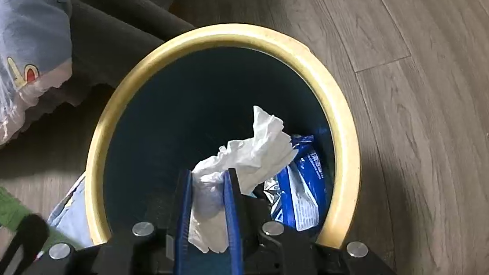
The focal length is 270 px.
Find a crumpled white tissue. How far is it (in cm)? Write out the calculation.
Location: (250, 149)
Endpoints: (190, 243), (274, 116)
Span in pixels = √((274 - 190)² + (243 - 116)²) = 152 px
Real span ≈ 8.4 cm
Depth = focal length · real span / span in pixels = 270 · 8.4 / 152 = 14.9 cm
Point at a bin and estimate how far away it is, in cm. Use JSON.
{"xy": [345, 134], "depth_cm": 15.5}
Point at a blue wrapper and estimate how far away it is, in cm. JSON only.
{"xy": [302, 178], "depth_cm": 34.8}
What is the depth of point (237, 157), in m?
0.135
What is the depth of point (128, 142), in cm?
29.7
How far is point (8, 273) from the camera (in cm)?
9.0
